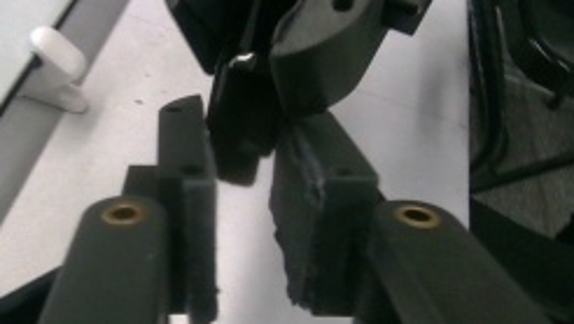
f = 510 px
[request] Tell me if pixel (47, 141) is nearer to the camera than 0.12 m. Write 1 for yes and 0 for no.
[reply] 0
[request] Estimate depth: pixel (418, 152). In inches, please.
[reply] 9.9
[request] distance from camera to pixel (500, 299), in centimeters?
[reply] 6.6
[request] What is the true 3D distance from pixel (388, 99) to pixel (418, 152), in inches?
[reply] 1.3
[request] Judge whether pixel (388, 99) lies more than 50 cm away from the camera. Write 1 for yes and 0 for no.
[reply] 0
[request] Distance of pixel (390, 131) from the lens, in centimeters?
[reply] 25.5
